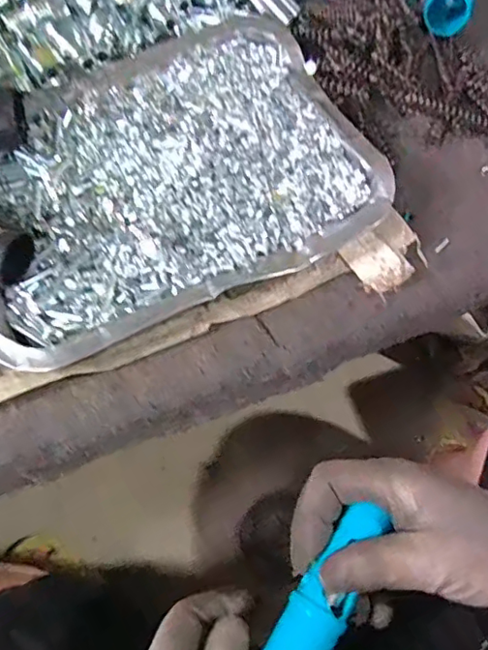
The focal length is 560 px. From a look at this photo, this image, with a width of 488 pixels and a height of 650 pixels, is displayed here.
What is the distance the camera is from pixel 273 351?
325 millimetres

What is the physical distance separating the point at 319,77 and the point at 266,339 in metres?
0.189

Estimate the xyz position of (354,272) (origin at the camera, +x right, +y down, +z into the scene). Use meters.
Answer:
(0.067, -0.032, 0.344)

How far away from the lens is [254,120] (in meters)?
0.352

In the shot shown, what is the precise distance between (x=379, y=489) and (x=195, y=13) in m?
0.368

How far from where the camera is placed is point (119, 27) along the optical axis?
40.2 cm

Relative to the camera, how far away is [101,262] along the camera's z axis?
32.4 cm

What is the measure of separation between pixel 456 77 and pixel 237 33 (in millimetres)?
160

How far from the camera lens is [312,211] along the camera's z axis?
339mm

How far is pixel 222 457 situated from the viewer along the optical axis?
0.837 metres

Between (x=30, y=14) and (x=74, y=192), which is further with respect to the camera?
(x=30, y=14)

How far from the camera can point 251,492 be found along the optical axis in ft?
2.747

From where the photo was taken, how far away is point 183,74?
366 mm

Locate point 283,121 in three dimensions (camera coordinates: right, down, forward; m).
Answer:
(0.024, -0.126, 0.355)

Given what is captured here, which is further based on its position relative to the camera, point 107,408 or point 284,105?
point 284,105

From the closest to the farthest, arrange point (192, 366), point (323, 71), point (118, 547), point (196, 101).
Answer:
1. point (192, 366)
2. point (196, 101)
3. point (323, 71)
4. point (118, 547)

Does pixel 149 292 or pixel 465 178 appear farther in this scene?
pixel 465 178

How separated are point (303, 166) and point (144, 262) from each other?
0.114 metres

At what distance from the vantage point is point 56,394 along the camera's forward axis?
0.993 feet

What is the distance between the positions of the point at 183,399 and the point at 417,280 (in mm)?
158

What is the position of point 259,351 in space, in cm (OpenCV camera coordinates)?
(0.9, 1.6, 32.3)

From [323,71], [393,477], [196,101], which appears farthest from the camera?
[323,71]

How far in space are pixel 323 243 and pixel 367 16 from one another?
174 mm
